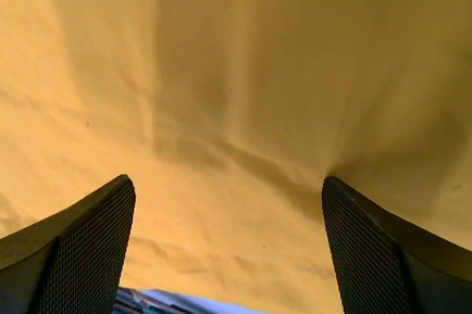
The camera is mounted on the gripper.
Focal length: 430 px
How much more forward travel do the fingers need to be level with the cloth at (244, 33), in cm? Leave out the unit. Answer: 1.7
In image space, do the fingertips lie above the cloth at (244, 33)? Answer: no
